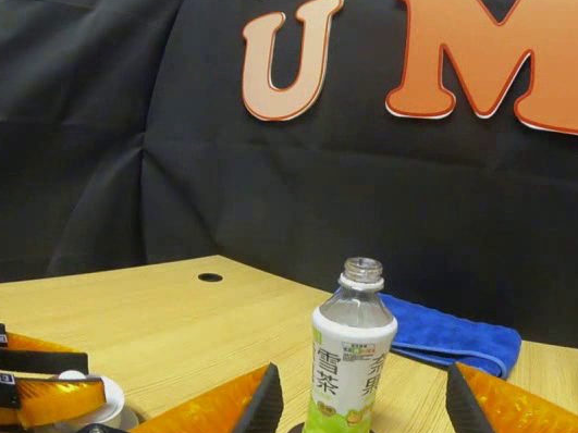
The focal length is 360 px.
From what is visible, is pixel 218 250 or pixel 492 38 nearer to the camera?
pixel 492 38

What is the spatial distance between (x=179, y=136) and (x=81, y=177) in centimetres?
33.1

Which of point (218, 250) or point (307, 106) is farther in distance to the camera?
point (218, 250)

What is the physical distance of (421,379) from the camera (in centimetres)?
36.8

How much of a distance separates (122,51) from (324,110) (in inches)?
30.37

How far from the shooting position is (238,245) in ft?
2.763

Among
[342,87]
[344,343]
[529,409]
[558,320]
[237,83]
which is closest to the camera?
[529,409]

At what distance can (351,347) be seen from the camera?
20.3cm

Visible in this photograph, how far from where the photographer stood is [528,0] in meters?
0.351

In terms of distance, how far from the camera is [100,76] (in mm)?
883

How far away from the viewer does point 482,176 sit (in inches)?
18.07

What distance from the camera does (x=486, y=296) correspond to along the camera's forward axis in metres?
0.476

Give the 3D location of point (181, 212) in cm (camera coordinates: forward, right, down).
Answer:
(100.2, -32.1, -1.3)

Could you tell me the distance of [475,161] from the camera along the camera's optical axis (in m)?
0.463

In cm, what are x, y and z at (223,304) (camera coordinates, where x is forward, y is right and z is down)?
(60.8, -12.2, 17.7)

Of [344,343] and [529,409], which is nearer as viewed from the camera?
[529,409]

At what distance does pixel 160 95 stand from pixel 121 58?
20.8cm

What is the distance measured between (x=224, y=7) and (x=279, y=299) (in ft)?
3.086

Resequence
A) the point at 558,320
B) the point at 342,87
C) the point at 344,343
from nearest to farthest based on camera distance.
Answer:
the point at 344,343 < the point at 558,320 < the point at 342,87

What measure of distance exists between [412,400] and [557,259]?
0.314m

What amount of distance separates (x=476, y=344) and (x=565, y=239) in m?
0.217

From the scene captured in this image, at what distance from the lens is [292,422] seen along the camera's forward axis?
305mm

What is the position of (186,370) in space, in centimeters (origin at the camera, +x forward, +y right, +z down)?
(39.1, -13.8, 21.5)
